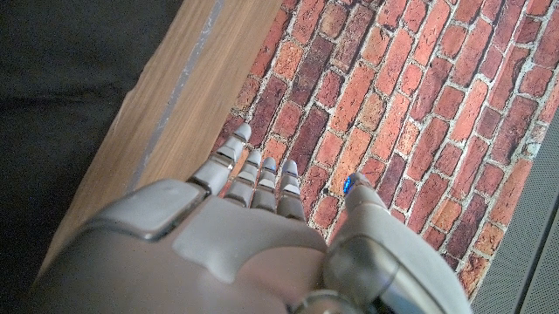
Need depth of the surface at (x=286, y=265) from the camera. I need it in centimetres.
6.1cm
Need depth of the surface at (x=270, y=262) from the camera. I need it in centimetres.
6.1cm
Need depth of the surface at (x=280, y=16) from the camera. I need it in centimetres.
52.5cm
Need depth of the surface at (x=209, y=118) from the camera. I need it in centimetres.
38.6cm
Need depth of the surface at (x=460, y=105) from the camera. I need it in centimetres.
57.0cm
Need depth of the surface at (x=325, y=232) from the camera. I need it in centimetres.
56.6cm
